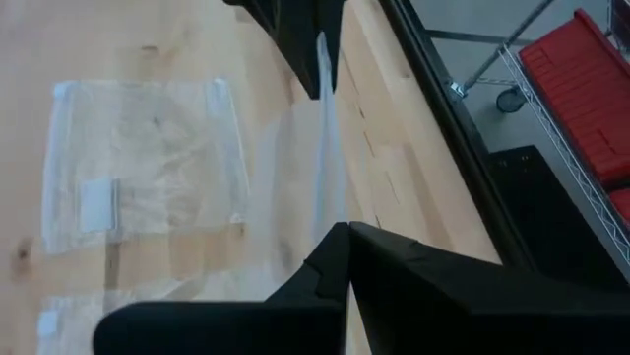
[request] How far off is pixel column 85, row 48 from whoever took this picture?
A: 592 mm B: 311 mm C: 1127 mm D: 2145 mm
[reply] B
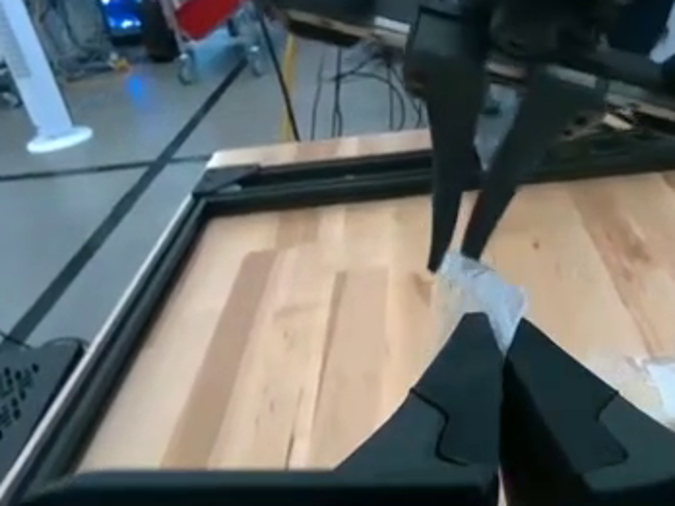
[request] How far off is pixel column 8, row 384 from whoever took this picture?
A: 757 mm B: 417 mm C: 1373 mm
[reply] A
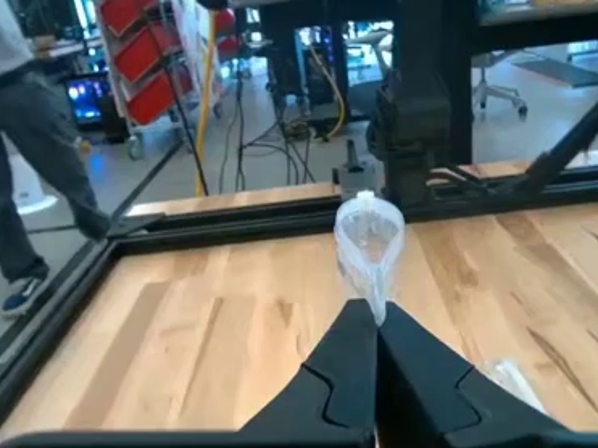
[request] How far off is pixel column 124, row 374 from whoever took this picture?
A: 935 mm B: 451 mm
[reply] B
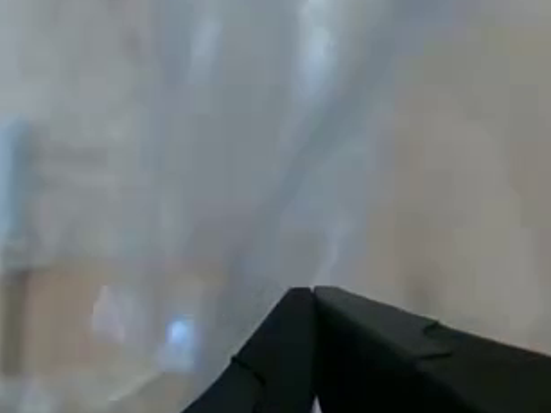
[request] How far off is pixel column 67, row 124 from whoever took this picture?
A: 94 mm B: 205 mm
[reply] B
